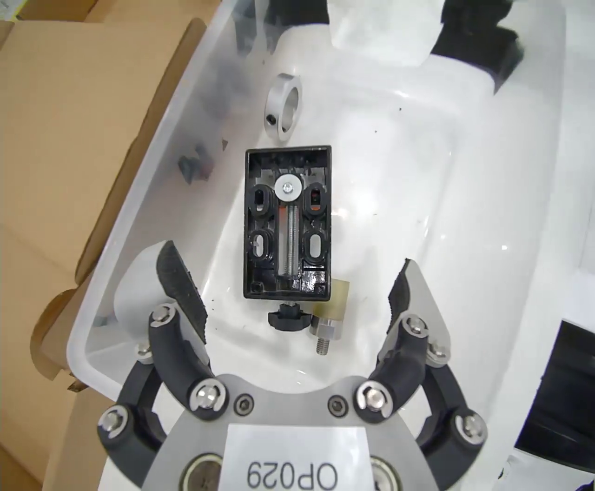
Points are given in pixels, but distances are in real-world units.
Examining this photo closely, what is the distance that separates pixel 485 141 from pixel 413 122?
0.066 metres

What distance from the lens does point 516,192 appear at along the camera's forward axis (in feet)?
0.596

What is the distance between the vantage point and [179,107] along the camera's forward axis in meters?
0.122

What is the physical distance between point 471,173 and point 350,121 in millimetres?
116

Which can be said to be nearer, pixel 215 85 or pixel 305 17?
pixel 215 85

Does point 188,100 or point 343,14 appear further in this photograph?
point 343,14

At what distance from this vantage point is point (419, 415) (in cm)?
17.2

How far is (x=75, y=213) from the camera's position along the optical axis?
0.167 meters

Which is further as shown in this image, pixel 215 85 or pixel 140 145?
pixel 215 85

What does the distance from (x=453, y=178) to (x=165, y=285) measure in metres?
0.231

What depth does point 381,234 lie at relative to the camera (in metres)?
0.191

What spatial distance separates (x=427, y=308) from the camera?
9.2 centimetres

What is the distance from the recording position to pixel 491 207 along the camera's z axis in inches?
7.20

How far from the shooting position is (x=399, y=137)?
0.647 ft

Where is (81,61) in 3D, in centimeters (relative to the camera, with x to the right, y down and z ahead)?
(-18.8, -17.2, 17.9)

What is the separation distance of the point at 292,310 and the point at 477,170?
0.658 ft

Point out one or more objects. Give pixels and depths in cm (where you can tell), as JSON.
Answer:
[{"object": "silver ring", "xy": [285, 107]}, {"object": "white tray", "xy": [525, 196], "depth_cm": 18.0}]

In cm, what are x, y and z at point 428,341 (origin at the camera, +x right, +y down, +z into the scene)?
(5.2, 3.4, 8.1)
